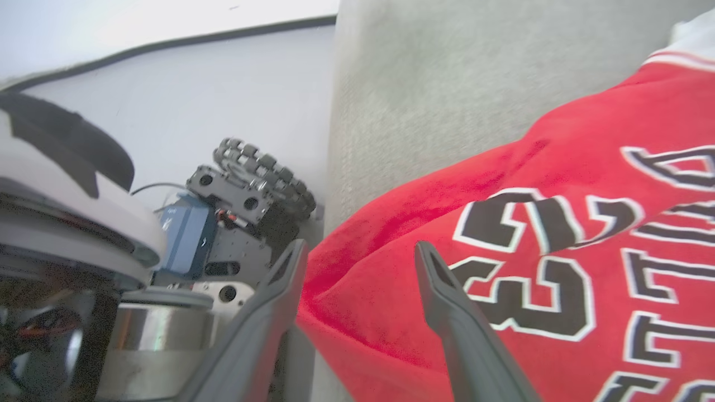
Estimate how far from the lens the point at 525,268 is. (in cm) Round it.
Measured from the camera, the point at 525,268 is 13cm away.
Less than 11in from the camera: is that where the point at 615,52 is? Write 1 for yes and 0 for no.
1
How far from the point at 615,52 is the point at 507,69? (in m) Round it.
From the point at 507,69 to the point at 615,52 it is 0.07m.
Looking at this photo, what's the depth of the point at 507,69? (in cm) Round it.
The camera is separated from the point at 507,69 by 19cm.
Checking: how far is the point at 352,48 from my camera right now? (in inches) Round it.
The depth of the point at 352,48 is 9in.
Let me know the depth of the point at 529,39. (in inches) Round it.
The point at 529,39 sits 8in from the camera.
